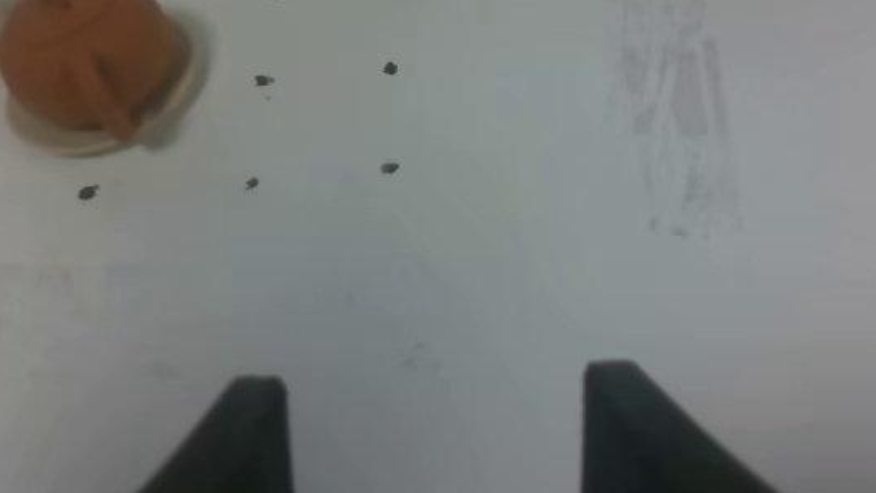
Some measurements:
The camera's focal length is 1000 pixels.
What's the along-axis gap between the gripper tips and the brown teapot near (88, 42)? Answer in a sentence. Measured along the approach axis, the fingertips are short of the brown teapot near (88, 42) by 38.7 cm.
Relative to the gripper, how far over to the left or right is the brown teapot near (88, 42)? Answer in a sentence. The left-right offset of the brown teapot near (88, 42) with respect to the end effector is 14.2 cm to the left.
